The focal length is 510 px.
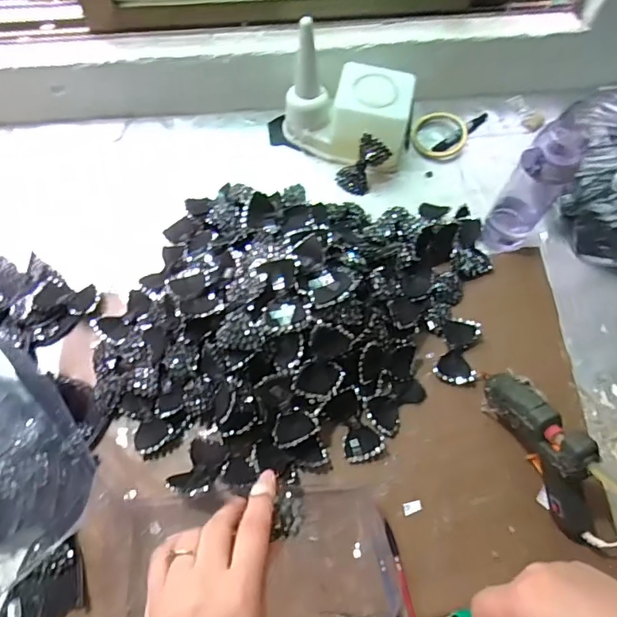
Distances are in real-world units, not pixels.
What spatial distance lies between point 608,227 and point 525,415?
35.3cm

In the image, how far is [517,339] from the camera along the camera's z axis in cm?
75.0

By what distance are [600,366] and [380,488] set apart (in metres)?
0.361

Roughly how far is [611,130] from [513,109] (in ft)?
0.609

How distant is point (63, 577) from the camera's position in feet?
1.930

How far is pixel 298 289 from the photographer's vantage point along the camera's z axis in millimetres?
613

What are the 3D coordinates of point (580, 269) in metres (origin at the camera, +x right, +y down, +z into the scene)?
(0.419, -0.060, 0.784)

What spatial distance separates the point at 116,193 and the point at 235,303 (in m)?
0.342

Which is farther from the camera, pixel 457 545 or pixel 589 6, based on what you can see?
pixel 589 6

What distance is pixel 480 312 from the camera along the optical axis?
76.3 cm

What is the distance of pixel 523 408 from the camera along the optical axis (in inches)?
23.44

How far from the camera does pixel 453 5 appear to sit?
0.807 m

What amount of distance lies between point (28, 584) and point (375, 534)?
40.8cm

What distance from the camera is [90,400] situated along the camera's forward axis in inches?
26.17

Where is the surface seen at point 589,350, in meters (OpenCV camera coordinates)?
(0.405, 0.060, 0.735)

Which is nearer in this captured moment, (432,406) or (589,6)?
(432,406)

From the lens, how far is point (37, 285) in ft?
2.431

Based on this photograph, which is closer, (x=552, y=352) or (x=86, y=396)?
(x=86, y=396)

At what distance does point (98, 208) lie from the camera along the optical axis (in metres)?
0.790

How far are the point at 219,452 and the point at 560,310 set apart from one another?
0.534m

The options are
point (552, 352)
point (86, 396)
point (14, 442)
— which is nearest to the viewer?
point (14, 442)

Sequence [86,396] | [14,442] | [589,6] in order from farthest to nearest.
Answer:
1. [589,6]
2. [86,396]
3. [14,442]

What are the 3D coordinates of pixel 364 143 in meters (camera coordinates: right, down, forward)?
(0.088, -0.260, 0.801)
